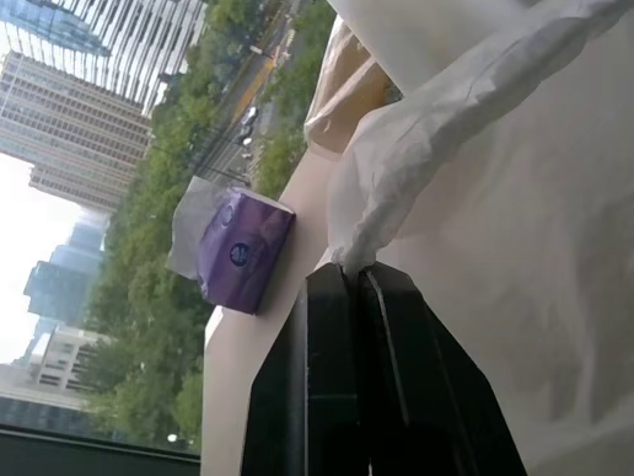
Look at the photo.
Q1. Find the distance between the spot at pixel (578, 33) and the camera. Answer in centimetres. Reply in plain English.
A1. The spot at pixel (578, 33) sits about 8.8 cm away.

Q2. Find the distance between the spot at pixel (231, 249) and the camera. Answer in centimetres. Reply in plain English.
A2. The spot at pixel (231, 249) sits about 44.5 cm away.

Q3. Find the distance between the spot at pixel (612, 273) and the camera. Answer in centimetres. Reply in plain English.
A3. The spot at pixel (612, 273) sits about 17.5 cm away.

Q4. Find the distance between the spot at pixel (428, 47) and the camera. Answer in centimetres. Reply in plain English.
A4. The spot at pixel (428, 47) sits about 26.8 cm away.

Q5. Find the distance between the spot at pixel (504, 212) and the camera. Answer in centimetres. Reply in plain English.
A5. The spot at pixel (504, 212) sits about 23.0 cm away.

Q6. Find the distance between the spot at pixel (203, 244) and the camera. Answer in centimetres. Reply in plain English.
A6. The spot at pixel (203, 244) sits about 46.4 cm away.

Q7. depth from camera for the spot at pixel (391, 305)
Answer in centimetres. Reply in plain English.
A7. Close to 7.2 cm.

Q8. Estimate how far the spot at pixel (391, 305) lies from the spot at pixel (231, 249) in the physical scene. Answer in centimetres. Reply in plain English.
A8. It comes to 38.4 cm.

